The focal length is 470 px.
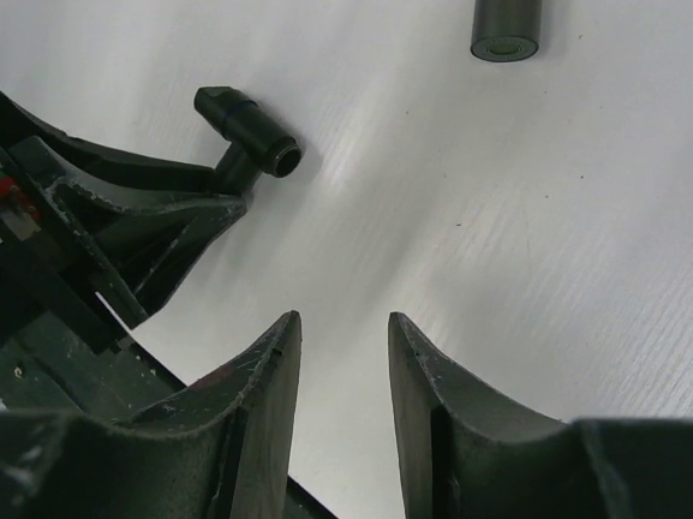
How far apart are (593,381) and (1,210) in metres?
0.227

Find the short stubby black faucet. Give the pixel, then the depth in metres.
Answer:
[251, 130], 0.240 metres

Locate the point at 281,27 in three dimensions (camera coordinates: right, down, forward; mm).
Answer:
(-36, -128, 258)

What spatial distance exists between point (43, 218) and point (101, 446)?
15.1cm

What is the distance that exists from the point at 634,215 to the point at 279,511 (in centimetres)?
17.3

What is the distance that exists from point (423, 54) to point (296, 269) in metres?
0.126

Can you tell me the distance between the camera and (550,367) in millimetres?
203

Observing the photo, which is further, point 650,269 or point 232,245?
point 232,245

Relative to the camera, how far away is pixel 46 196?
152 mm

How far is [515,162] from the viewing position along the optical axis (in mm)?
207

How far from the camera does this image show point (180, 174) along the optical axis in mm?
242

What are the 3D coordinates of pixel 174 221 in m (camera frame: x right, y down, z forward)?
(-0.078, -0.017, 0.216)

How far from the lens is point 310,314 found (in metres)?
0.254

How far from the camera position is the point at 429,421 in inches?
2.98

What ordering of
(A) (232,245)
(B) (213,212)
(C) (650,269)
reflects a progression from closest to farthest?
1. (C) (650,269)
2. (B) (213,212)
3. (A) (232,245)

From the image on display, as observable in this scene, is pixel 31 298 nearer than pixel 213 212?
Yes

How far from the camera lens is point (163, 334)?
30.0 centimetres

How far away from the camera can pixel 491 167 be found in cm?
21.2
